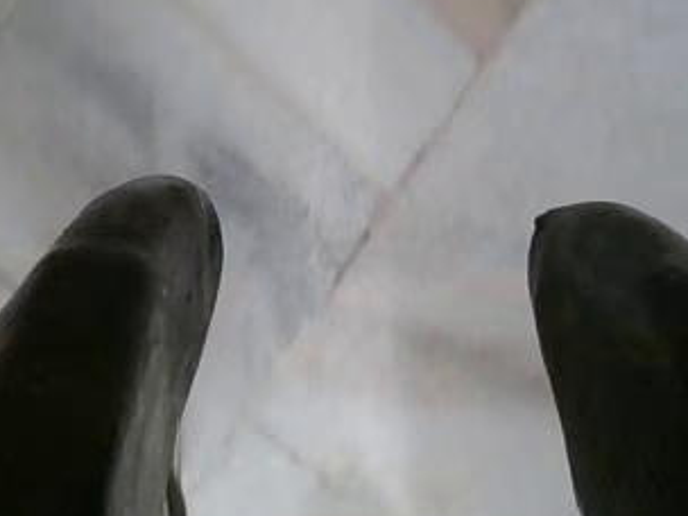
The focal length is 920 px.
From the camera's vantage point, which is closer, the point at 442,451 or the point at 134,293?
the point at 134,293

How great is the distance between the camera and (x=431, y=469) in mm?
680

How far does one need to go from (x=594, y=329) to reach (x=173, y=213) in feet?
0.135

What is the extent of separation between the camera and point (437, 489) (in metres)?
0.684

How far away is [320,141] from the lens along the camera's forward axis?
2.063 feet

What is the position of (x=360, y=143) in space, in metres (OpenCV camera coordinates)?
(0.011, -0.081, 0.633)

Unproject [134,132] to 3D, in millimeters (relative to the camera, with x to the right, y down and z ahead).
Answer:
(-144, -86, 611)

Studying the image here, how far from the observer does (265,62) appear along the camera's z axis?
61.5cm

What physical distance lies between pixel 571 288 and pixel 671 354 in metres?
0.019

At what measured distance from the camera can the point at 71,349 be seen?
6.4 centimetres

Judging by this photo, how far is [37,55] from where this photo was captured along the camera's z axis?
59.2cm

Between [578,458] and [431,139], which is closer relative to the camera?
[578,458]

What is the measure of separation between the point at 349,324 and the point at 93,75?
0.248 meters

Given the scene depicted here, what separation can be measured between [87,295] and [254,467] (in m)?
0.613

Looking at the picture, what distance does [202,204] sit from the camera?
10.3 cm

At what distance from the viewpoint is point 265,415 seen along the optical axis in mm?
658

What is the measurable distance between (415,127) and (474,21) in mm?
85

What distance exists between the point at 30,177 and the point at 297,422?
0.830 ft

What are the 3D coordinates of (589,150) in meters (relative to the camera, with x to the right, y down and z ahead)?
(0.175, -0.079, 0.657)

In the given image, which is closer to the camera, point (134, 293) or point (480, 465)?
point (134, 293)

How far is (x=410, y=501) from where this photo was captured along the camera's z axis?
68.3 centimetres
